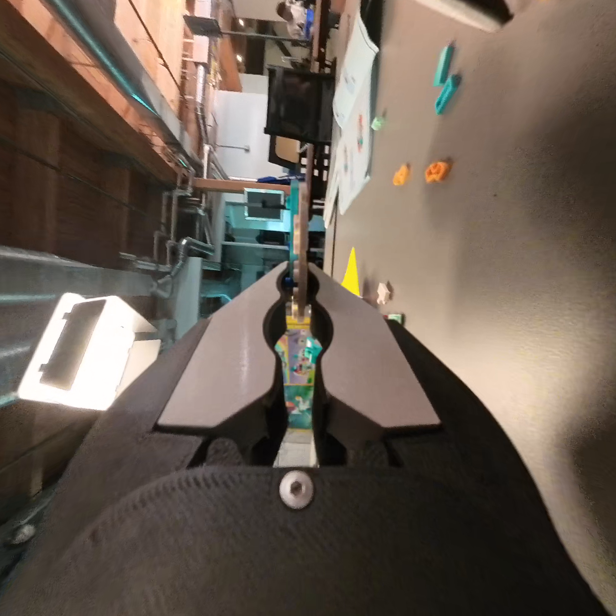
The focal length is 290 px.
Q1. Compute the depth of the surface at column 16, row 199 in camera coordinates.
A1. 2.63 m

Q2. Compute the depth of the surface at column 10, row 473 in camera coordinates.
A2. 2.69 m

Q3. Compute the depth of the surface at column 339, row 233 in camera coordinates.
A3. 0.49 m

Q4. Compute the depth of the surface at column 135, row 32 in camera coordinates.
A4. 3.70 m

